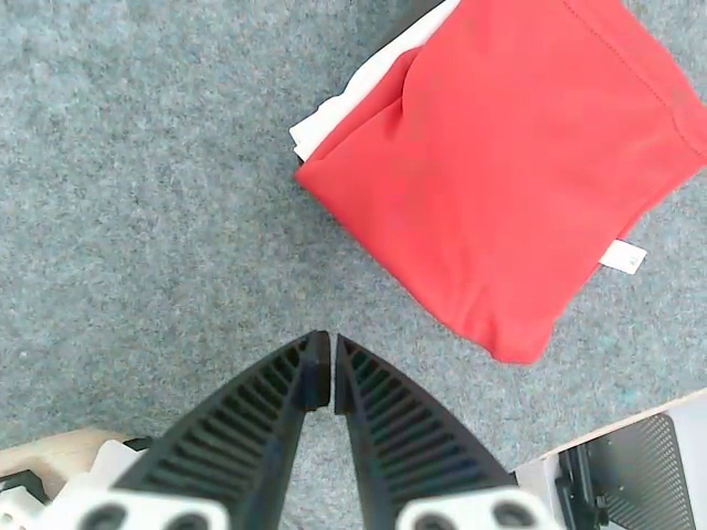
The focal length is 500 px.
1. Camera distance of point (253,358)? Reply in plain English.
0.257 meters.
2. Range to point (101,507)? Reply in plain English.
0.071 meters or so.
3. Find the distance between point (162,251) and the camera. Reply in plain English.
I'd estimate 0.249 meters.
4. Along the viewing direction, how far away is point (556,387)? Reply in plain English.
The depth is 0.334 meters.
